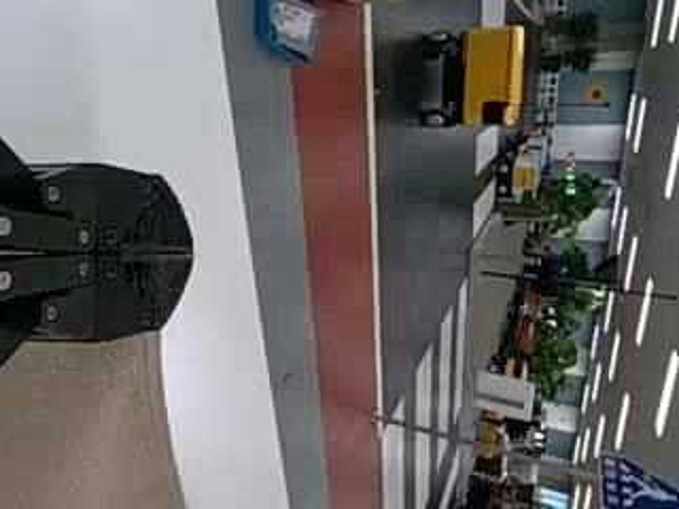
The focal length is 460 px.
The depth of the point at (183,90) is 1.4 ft.
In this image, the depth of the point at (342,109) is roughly 8.4 ft.
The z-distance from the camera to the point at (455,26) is 14.9 ft.
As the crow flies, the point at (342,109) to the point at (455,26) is 8.9 ft.
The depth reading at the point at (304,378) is 8.1 ft.
